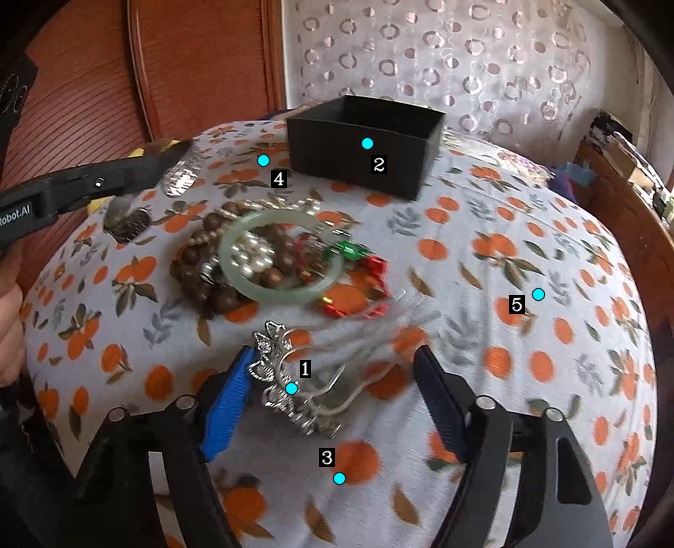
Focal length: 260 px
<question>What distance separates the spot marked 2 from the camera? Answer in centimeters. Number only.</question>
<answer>18.2</answer>
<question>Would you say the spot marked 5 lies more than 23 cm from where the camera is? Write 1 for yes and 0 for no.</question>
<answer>0</answer>
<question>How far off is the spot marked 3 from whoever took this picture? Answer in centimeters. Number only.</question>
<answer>8.8</answer>
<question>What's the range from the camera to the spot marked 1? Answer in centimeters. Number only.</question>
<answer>10.9</answer>
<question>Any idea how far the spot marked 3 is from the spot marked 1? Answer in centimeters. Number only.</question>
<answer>4.7</answer>
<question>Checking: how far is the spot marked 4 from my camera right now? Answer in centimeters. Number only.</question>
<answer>25.9</answer>
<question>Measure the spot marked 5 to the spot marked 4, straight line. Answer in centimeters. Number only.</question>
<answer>29.3</answer>
